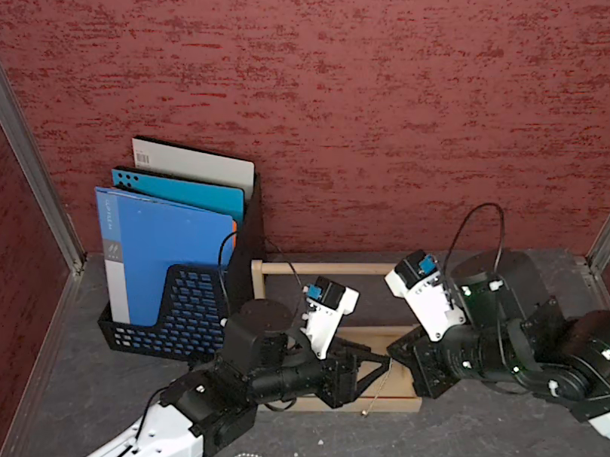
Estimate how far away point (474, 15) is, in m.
0.853
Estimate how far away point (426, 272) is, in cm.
56.4
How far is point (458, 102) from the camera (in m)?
0.976
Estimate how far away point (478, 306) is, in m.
0.483
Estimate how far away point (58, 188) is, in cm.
112.5
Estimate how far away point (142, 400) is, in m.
1.006
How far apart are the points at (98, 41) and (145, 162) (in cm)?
21.0
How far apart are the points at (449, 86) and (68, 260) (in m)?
0.885
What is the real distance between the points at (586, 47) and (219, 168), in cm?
65.1
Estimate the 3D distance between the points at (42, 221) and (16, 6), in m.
0.423
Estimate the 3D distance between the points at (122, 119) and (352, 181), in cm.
45.3
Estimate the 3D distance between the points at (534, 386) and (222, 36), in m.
0.733
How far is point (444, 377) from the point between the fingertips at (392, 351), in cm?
10.3
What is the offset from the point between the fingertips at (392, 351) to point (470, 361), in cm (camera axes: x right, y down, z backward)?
5.6, 0.0, 13.5
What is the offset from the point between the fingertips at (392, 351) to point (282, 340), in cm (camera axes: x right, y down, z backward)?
-13.0, -1.8, 9.3
